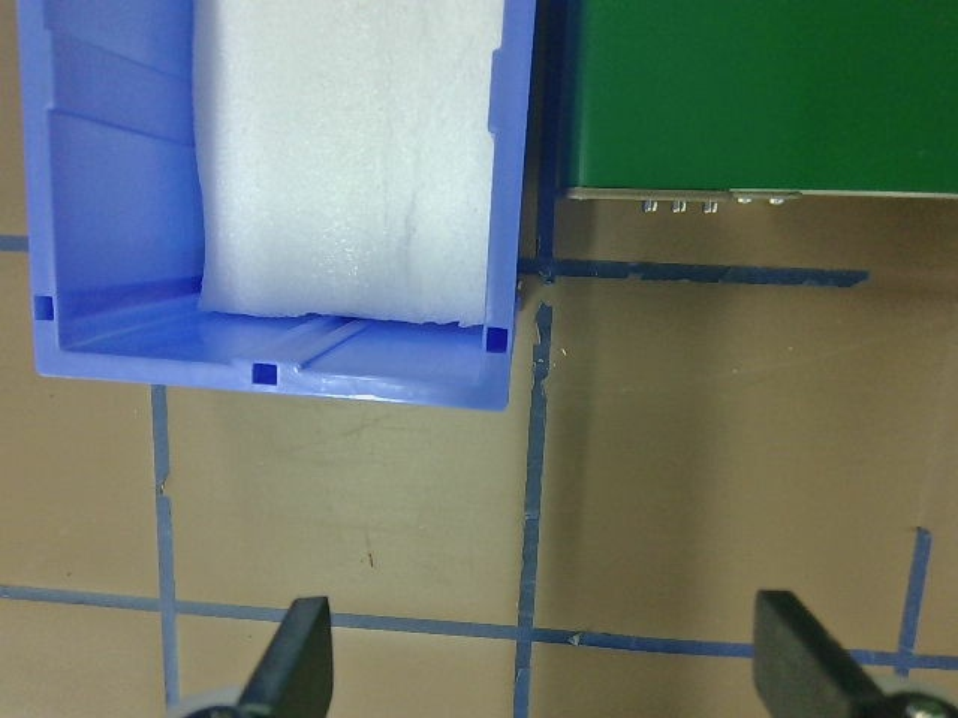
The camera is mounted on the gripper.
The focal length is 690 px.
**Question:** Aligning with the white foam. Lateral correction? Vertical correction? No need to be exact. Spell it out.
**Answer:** left by eighty-nine millimetres, then up by one hundred fifty-five millimetres

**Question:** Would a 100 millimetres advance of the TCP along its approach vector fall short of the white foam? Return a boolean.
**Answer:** true

